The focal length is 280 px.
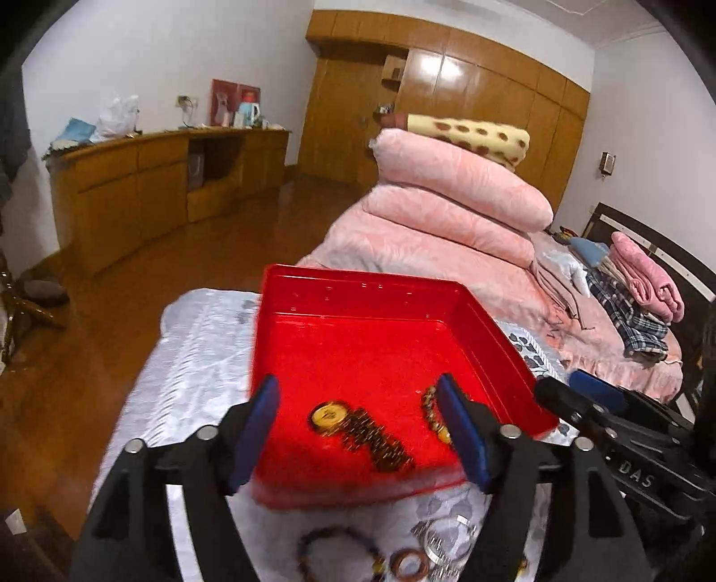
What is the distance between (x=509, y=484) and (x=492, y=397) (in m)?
0.26

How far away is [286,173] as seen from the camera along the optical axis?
3.17 meters

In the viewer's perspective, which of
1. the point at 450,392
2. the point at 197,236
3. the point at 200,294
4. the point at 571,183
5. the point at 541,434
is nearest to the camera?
the point at 450,392

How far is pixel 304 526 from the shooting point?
14.2 centimetres

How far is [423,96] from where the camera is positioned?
237.4 centimetres

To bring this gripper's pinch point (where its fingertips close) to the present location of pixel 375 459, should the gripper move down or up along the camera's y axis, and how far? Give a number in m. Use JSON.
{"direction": "down", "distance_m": 0.090}

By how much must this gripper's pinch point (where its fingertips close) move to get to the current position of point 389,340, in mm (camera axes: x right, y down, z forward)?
(38, 9, 199)

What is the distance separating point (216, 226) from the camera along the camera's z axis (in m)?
1.59

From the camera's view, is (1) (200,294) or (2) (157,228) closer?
(1) (200,294)

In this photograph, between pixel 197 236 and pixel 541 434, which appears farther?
pixel 197 236

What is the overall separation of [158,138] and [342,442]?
5.239ft

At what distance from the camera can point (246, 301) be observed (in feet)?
1.06

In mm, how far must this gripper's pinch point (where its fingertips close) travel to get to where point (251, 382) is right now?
77

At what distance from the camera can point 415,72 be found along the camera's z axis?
87.61 inches

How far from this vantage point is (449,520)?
16.0 cm

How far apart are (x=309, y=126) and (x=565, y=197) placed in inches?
138.69

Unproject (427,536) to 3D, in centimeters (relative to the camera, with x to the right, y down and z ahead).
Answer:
(5.2, 17.3, 14.7)

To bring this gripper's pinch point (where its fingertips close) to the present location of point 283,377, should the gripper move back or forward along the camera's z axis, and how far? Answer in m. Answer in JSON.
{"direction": "forward", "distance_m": 0.121}

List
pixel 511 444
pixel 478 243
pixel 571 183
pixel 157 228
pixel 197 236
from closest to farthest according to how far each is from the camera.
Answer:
pixel 511 444 → pixel 478 243 → pixel 157 228 → pixel 197 236 → pixel 571 183

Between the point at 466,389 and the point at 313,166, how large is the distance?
12.825 feet

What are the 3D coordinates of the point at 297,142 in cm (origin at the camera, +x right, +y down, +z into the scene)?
(-84.4, -226.3, 330.1)

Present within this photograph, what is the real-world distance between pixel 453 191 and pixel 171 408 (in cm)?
87.1

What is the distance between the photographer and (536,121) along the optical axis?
217.0 centimetres

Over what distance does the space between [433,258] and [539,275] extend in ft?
1.42

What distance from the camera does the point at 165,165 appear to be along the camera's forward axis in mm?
1087

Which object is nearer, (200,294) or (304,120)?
(200,294)

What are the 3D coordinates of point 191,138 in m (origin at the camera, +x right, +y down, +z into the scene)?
(-0.973, -0.969, 1.167)
